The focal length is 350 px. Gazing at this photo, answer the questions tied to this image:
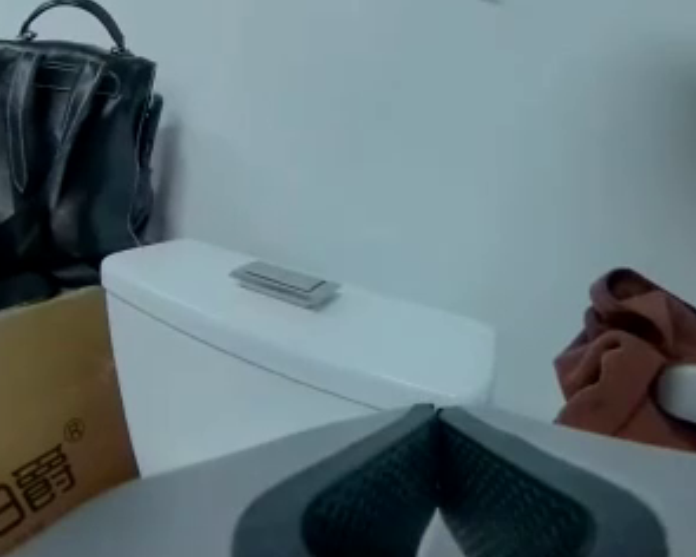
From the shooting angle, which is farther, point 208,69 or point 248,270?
point 208,69

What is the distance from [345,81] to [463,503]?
430 mm

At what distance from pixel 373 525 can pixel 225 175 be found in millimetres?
503

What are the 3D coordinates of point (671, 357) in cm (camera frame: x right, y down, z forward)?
(14.9, 4.3, 12.4)

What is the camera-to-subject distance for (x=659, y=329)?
0.428 feet

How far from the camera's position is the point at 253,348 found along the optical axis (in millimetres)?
251

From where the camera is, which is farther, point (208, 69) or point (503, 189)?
point (208, 69)

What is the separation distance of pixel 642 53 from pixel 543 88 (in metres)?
0.12

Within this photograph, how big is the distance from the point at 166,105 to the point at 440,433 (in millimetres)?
621

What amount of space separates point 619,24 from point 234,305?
46.7 cm

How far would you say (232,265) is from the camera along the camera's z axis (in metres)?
0.35

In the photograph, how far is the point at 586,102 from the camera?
28.9 centimetres

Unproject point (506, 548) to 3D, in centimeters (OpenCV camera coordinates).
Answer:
(3.4, 6.6, 7.0)

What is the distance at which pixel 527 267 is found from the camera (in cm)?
36.0

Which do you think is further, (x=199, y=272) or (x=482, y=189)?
(x=482, y=189)

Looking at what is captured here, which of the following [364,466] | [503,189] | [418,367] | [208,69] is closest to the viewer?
[364,466]

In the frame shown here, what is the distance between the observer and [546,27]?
28.4 centimetres

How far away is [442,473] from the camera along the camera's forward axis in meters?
0.10

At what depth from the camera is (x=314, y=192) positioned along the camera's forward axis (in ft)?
1.46

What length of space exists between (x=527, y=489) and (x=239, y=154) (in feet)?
1.66

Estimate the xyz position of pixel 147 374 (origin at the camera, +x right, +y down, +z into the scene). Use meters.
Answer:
(-0.190, 0.090, 0.328)

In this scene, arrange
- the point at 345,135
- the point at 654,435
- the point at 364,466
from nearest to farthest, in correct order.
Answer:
the point at 364,466 → the point at 654,435 → the point at 345,135

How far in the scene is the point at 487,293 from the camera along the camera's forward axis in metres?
0.39
